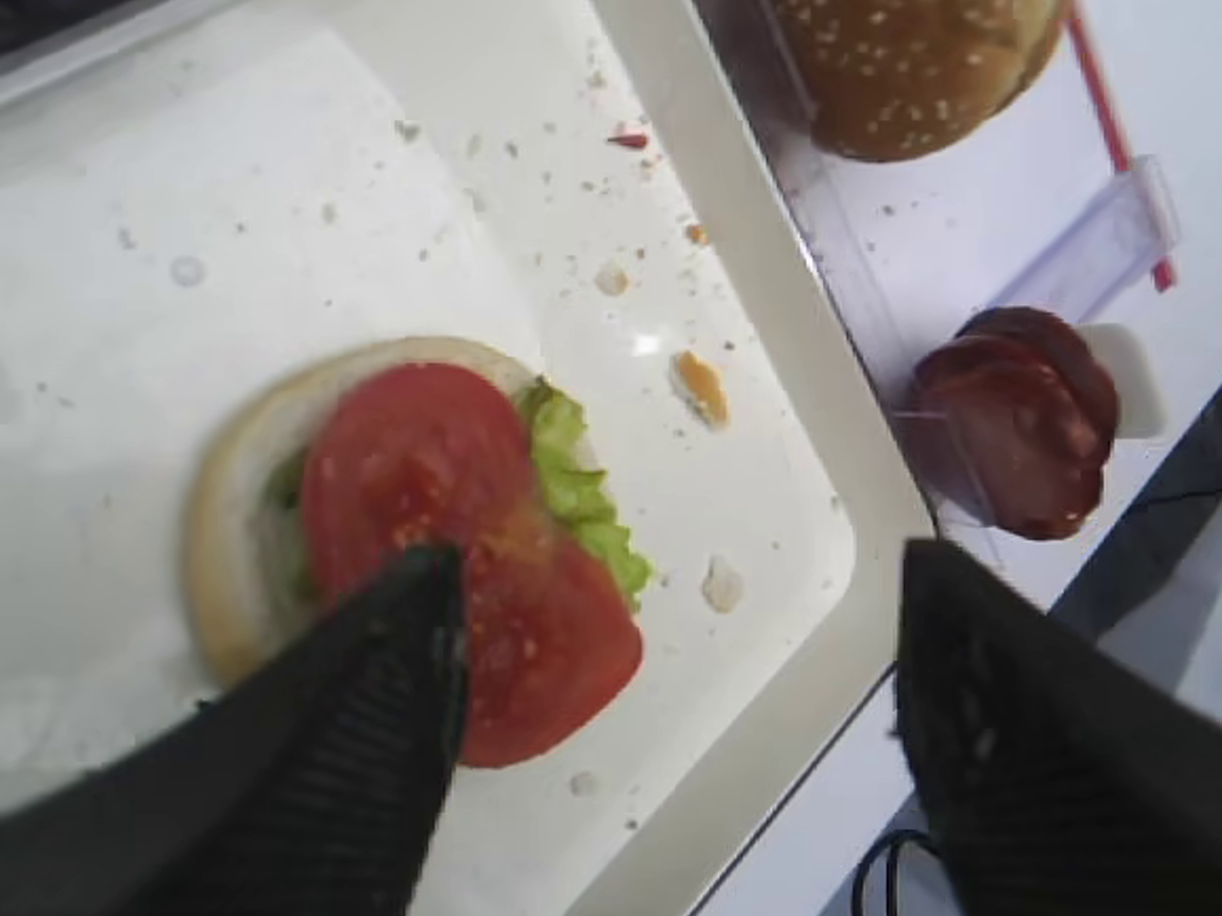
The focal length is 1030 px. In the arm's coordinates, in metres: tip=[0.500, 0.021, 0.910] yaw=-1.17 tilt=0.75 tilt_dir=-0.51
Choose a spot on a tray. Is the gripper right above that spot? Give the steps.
Tray: at (364, 159)
Spot straight below the gripper: (331, 536)
Gap right in the picture ≈ 0.005 m
Gap up in the picture ≈ 0.081 m
Picture right, in the arm's axes = (cos(yaw), sin(yaw)) = (cos(-1.17), sin(-1.17)) = (0.390, -0.921)
Picture up, in the arm's axes = (-sin(yaw), cos(yaw)) = (0.921, 0.390)
Move = gap right × picture right + gap up × picture up = 0.005 × (0.390, -0.921) + 0.081 × (0.921, 0.390) = (0.077, 0.027) m
Target = tip + move = (0.500, 0.021) + (0.077, 0.027) = (0.577, 0.048) m
Distance to move = √(0.077² + 0.027²) = 0.082 m
Lined up (within 0.02 m)? 0.082 ≥ 0.02, so no
